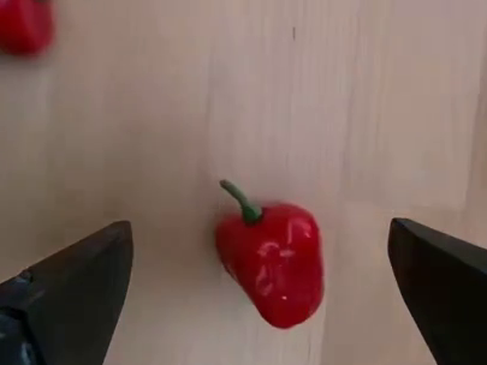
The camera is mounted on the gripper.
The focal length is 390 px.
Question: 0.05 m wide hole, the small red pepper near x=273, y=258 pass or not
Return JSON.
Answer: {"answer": true}

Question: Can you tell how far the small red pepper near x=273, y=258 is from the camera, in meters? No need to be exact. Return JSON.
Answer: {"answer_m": 0.10}

